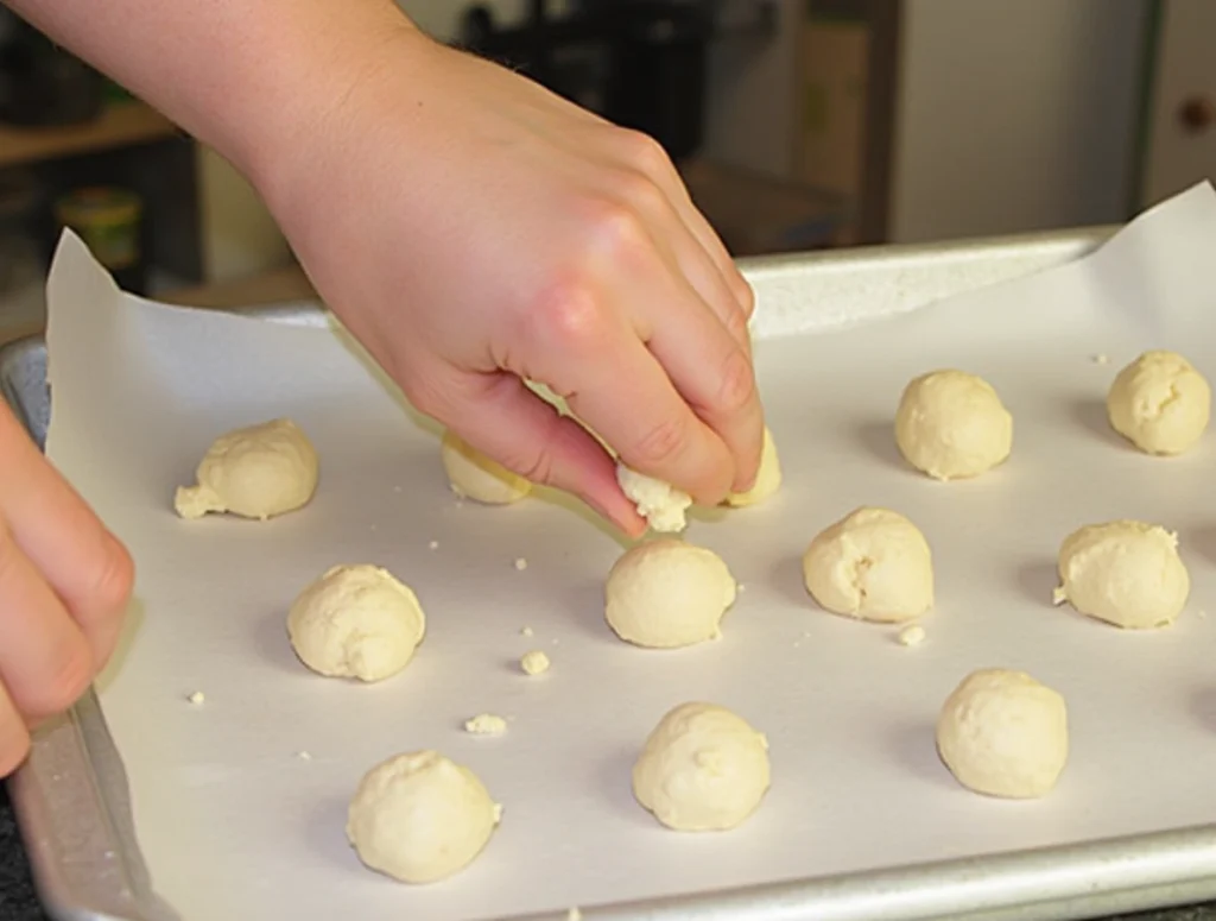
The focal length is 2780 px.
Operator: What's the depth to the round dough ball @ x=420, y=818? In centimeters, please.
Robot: About 60.8 cm.
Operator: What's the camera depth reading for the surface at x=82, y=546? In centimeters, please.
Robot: About 60.3 cm.
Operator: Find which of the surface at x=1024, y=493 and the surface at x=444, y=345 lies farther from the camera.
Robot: The surface at x=1024, y=493.
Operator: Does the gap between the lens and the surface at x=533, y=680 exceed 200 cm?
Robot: No.
